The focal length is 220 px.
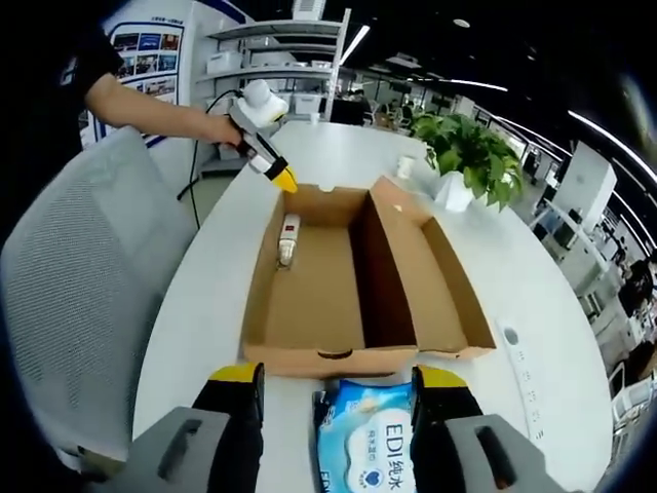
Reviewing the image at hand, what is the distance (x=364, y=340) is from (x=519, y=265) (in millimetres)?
551

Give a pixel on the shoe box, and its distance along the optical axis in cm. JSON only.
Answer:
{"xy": [354, 282], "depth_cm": 33.4}

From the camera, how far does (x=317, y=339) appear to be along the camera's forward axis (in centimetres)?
25.9

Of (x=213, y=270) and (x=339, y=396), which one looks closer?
(x=339, y=396)

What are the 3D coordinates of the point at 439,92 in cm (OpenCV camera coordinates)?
(281.6, -474.5, 408.9)

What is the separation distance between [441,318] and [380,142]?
1.149m

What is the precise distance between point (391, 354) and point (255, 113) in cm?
34.6

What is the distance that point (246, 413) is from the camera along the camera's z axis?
61 mm

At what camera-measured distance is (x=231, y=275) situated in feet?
1.017

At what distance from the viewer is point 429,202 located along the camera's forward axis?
1.975 ft

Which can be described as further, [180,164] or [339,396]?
[180,164]

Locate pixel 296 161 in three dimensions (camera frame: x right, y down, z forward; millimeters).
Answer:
(-139, -347, 664)

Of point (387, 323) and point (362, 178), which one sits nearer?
point (387, 323)

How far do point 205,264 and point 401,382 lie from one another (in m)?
0.344

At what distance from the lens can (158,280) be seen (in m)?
0.273

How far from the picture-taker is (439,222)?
0.528 meters

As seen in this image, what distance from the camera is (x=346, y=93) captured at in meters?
4.297

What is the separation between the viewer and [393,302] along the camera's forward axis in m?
0.238
